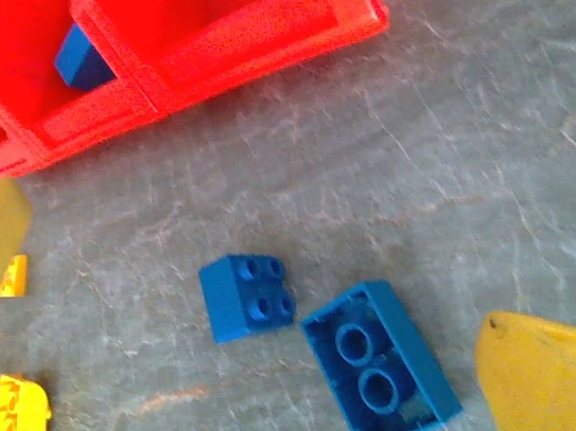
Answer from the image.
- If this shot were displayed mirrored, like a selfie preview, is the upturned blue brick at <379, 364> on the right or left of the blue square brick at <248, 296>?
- left
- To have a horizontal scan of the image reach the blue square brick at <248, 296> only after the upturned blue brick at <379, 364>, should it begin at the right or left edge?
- right
